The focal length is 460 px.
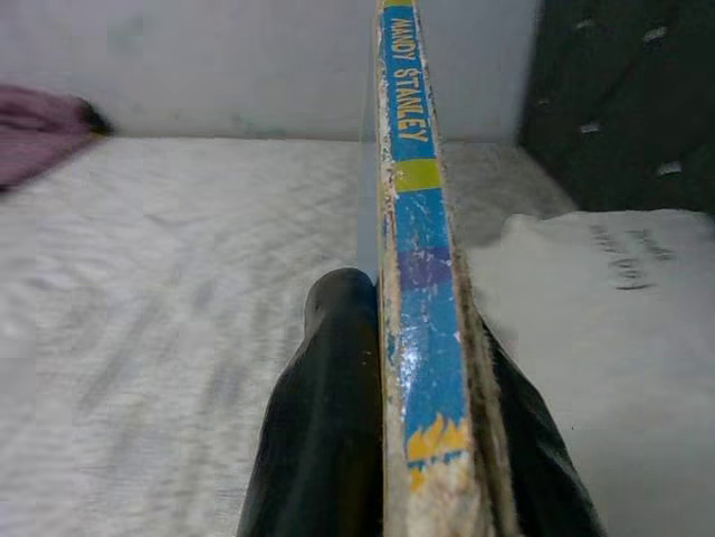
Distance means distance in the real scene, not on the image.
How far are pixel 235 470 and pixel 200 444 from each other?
2.07 inches

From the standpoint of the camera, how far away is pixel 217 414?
516mm

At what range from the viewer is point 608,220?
0.595m

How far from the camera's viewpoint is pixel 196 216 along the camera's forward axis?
0.926 m

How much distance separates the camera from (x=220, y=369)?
57.4 centimetres

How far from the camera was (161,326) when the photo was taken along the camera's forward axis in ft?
2.102

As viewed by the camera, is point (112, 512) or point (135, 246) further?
point (135, 246)

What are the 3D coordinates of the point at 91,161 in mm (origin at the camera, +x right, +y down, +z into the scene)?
(-714, -281, 1184)

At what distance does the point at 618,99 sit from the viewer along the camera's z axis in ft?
2.716

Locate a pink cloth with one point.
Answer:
(45, 118)

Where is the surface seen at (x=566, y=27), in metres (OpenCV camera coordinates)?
(0.464, -0.542, 1.010)

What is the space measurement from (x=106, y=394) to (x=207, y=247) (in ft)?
1.125

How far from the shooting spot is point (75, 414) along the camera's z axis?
1.682ft

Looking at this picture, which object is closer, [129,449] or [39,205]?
[129,449]

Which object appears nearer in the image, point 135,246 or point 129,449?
point 129,449

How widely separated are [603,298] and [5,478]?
2.084ft

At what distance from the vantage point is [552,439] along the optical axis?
66 millimetres

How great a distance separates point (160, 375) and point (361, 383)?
0.567 meters
